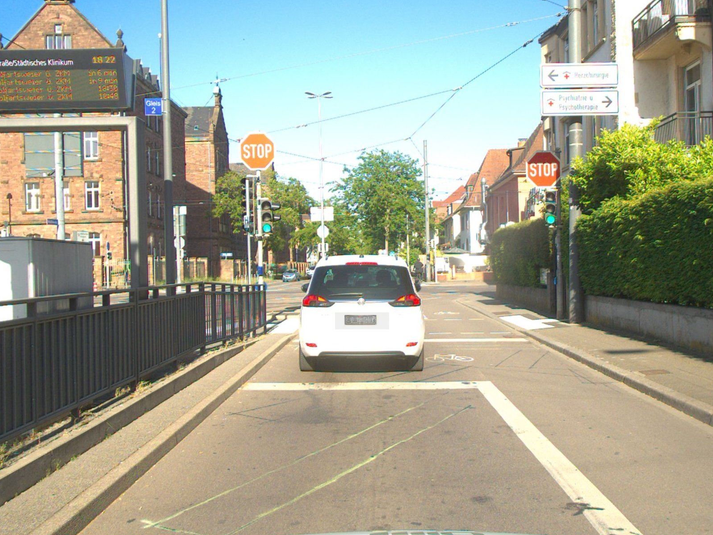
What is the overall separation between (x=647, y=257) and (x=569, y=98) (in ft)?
16.7

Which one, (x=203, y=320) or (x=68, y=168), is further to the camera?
(x=68, y=168)

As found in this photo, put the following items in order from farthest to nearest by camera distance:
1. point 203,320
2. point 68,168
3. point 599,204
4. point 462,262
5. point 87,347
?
1. point 462,262
2. point 68,168
3. point 599,204
4. point 203,320
5. point 87,347

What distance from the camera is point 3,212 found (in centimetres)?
5936

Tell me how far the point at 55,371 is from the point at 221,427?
202 centimetres

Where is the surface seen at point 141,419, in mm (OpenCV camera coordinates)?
(-1972, 1330, 6725)

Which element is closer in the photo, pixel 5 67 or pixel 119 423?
pixel 119 423

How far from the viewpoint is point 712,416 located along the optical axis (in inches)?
277

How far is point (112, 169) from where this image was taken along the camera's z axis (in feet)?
190

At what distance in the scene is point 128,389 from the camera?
720 cm

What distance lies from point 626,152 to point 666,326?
11.7 feet

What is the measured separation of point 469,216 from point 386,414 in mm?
73258

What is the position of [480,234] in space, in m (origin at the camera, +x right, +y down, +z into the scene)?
(11.58, -2.95, 67.04)

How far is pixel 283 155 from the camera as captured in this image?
1807 cm

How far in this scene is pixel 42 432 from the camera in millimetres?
5410

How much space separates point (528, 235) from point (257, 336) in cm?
1116

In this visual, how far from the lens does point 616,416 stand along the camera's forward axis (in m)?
7.35

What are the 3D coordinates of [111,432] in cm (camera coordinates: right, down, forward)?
(-200, 128, 600)

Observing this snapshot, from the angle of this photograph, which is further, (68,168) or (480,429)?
(68,168)

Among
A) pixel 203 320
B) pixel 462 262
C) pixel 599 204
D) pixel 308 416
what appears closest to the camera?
pixel 308 416

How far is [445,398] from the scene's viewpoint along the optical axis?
27.7ft

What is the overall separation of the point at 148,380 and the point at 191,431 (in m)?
1.25

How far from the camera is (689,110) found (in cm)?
2252
